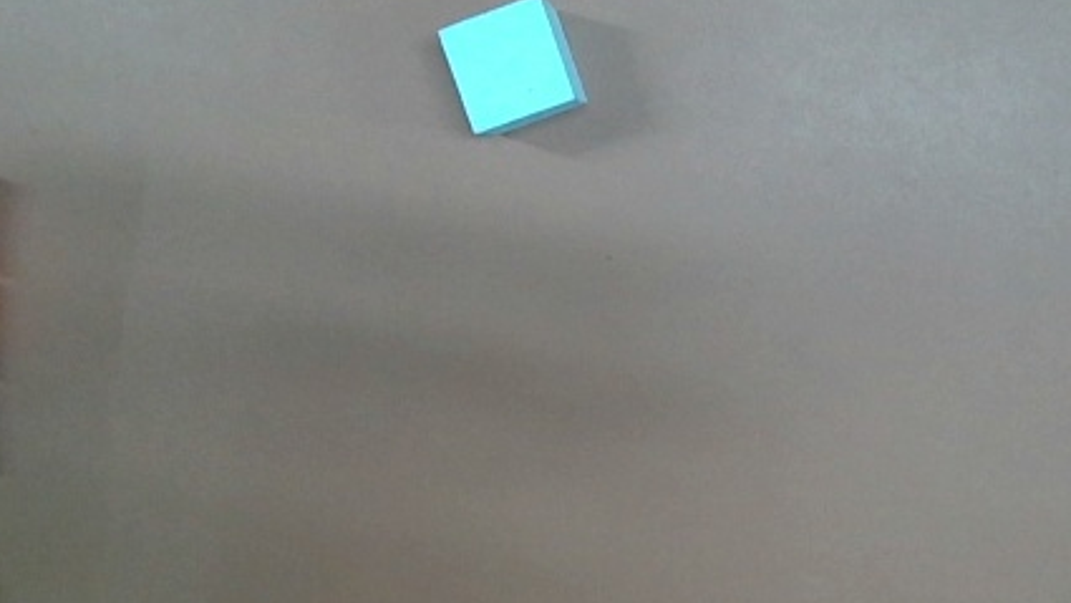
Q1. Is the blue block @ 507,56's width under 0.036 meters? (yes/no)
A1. no

